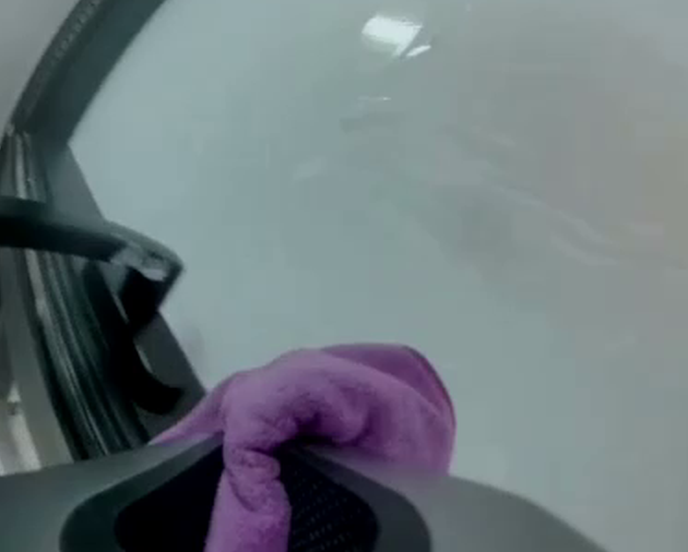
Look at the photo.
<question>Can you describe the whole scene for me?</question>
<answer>A bunched-up purple cloth sits at the bottom of the view, where the grey and black edge of the gripper is. Behind it is a broad, smooth, pale grey-green surface with a few bright reflections. Along the left side there are dark, curved parts and a ridged strip that look like a frame or trim.</answer>
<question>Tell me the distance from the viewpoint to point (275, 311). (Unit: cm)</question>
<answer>16.1</answer>
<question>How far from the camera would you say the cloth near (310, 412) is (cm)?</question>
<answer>8.6</answer>
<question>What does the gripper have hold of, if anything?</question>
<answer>A purple cloth.</answer>
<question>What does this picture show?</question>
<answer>It shows a close-up of a fuzzy purple cloth at a gripper, in front of a smooth, pale, shiny surface bordered by dark trim on the left.</answer>
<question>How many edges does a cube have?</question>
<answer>A cube has twelve edges.</answer>
